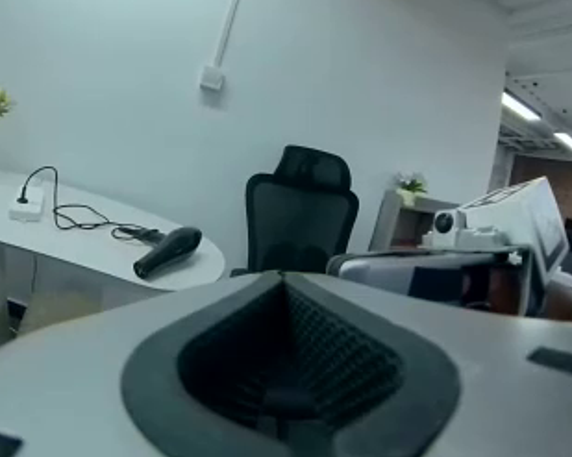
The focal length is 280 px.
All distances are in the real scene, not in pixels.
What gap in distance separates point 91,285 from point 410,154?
1564 mm

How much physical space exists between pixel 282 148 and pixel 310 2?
74.4 centimetres

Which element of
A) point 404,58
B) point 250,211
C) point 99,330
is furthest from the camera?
point 404,58

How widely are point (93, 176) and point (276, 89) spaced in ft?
2.927

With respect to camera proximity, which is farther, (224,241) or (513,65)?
(513,65)

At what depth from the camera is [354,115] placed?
51.15 inches

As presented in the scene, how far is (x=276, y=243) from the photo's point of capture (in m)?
1.174

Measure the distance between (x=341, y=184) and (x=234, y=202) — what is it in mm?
489

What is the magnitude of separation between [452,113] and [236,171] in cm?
139.7

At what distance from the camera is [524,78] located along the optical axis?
91.83 inches

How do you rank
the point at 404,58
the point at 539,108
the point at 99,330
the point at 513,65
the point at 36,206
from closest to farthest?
the point at 99,330, the point at 36,206, the point at 404,58, the point at 513,65, the point at 539,108

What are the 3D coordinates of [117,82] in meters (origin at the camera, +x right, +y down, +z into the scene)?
(-0.707, -0.556, 0.927)

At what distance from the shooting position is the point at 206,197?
3.972 feet

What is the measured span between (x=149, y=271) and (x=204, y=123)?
27.47 inches

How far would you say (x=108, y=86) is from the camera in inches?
36.22

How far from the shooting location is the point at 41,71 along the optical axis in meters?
0.806

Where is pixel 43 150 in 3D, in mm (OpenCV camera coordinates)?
(-1023, -250, 927)

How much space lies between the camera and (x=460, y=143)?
1603mm

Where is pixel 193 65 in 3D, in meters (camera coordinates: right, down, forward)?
(-0.401, -0.663, 0.994)

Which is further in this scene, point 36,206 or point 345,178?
point 345,178

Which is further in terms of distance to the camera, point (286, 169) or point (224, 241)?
point (224, 241)

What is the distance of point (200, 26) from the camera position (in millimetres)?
940

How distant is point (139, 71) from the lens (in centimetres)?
93.8
